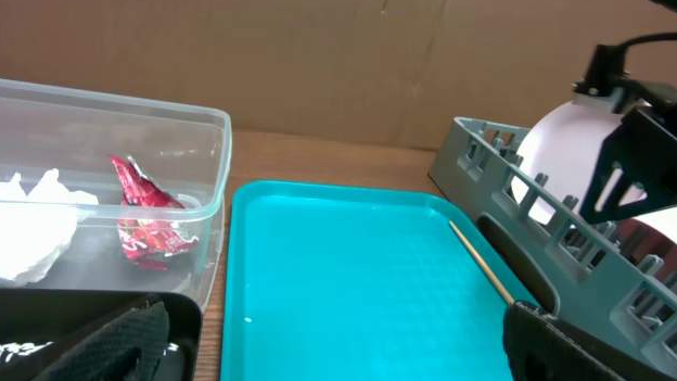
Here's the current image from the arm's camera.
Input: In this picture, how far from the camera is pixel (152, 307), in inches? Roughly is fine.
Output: 3 inches
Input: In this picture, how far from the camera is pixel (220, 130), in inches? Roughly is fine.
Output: 14 inches
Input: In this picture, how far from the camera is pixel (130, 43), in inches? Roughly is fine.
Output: 20 inches
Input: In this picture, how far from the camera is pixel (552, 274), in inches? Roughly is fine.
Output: 14 inches
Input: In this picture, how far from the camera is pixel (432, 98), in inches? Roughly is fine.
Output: 25 inches
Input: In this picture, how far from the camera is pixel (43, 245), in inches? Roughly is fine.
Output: 9 inches
